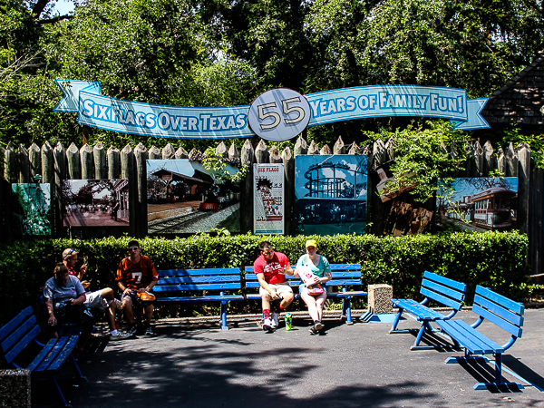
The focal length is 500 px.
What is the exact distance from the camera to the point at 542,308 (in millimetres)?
8951

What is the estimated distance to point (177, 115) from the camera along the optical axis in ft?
30.7

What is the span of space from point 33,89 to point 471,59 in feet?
44.8

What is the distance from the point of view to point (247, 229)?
29.9 feet

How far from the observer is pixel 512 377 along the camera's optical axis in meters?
5.53

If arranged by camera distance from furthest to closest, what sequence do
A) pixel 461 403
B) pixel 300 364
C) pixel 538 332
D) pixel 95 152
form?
pixel 95 152, pixel 538 332, pixel 300 364, pixel 461 403

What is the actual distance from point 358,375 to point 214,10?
1883 centimetres

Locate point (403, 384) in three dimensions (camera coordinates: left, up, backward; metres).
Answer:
(-1.37, -1.89, -5.27)

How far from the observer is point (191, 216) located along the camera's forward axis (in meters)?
8.92

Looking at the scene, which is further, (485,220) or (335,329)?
(485,220)

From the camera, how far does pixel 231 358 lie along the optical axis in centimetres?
617

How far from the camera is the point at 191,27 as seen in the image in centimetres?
1370

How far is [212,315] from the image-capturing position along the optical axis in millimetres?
8513

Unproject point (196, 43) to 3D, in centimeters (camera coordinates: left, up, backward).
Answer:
(209, 445, -1392)

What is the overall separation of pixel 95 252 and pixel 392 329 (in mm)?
4806

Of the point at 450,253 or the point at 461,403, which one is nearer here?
the point at 461,403

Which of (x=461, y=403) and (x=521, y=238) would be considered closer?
(x=461, y=403)

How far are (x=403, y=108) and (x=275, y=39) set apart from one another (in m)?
10.8

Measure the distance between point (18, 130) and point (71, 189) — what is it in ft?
18.4

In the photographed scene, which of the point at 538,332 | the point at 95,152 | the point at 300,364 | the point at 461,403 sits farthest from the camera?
the point at 95,152

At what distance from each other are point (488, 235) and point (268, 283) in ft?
13.3

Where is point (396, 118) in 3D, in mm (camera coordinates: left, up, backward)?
(-3992, 2745, -16201)

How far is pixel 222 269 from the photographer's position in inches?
324
